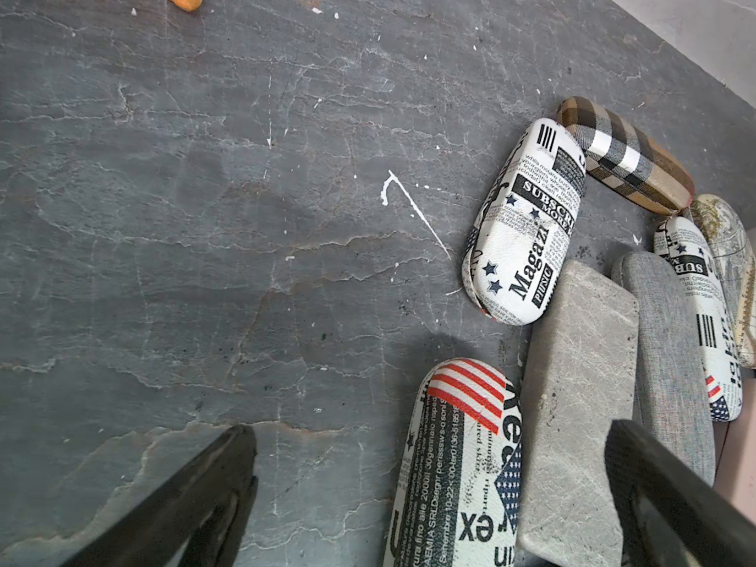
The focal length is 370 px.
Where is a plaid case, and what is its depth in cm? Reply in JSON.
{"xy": [627, 162], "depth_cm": 31.7}
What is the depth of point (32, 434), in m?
0.143
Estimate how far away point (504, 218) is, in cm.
24.3
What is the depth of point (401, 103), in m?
0.275
